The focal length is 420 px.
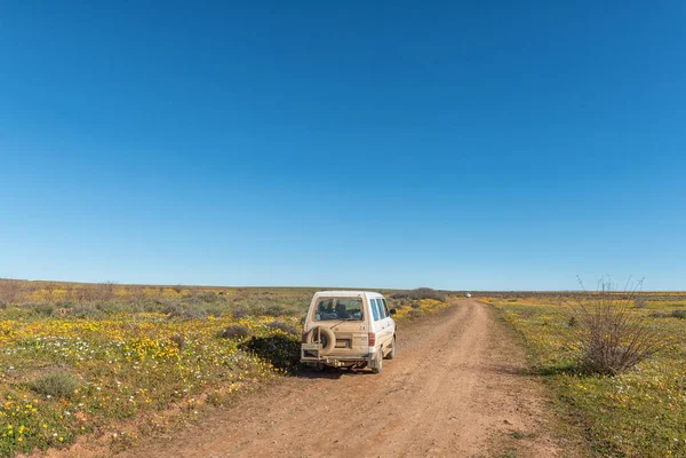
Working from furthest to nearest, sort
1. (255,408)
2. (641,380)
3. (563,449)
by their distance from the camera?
(641,380) > (255,408) > (563,449)

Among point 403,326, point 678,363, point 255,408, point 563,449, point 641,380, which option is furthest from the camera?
point 403,326

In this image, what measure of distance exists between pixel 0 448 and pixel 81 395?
199cm

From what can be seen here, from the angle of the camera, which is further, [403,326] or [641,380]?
[403,326]

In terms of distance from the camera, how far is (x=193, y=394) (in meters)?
9.28

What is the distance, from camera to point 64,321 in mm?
19516

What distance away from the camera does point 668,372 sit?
42.1 ft

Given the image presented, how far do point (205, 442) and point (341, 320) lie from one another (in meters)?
5.63

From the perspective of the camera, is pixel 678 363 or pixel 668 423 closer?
pixel 668 423

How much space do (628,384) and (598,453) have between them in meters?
5.67

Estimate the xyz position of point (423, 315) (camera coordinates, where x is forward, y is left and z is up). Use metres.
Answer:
(37.94, -7.30, -7.81)

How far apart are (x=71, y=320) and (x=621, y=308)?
77.8 ft

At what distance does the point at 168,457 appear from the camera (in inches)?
255

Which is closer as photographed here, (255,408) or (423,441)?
(423,441)

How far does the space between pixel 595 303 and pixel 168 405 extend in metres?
13.1

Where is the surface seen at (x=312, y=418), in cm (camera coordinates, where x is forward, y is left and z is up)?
(837, 60, -378)

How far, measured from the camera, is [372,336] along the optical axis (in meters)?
11.6

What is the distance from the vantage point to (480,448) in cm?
689

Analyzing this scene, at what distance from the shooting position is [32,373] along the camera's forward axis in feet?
27.7

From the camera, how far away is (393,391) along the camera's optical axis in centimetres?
1059

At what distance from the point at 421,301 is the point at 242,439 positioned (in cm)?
4959

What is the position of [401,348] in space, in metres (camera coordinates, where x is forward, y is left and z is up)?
(18.08, -2.54, -5.15)

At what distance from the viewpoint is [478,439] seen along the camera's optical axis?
735 centimetres
